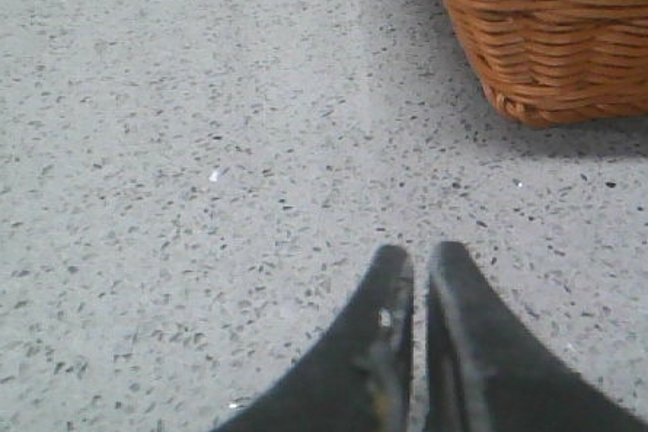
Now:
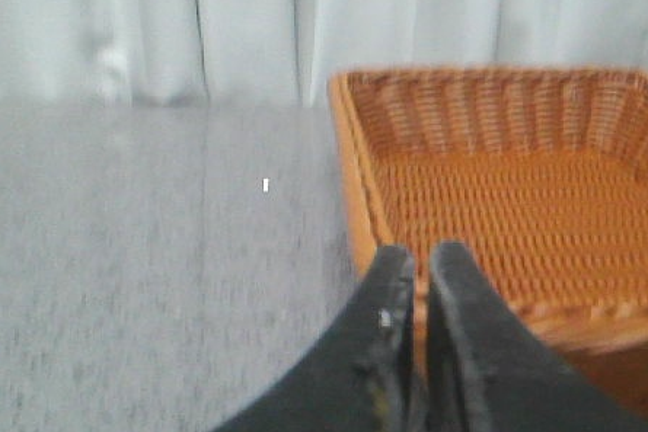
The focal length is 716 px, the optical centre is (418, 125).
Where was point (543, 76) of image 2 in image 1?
out of view
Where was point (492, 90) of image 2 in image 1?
out of view
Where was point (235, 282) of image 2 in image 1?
out of view
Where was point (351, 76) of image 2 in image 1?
out of view
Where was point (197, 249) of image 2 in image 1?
out of view
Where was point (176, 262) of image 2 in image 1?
out of view
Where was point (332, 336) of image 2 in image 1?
on the gripper
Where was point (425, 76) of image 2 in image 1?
out of view
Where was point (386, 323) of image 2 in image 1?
on the gripper
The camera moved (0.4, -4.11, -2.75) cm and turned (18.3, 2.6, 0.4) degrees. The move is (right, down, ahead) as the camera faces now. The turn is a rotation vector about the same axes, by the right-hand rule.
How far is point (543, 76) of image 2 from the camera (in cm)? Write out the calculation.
In image 1: out of view, so can't triangulate
Depth by eye ~ 53.0 cm
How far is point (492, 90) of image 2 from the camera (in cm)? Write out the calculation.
In image 1: out of view, so can't triangulate
Depth by eye ~ 52.2 cm
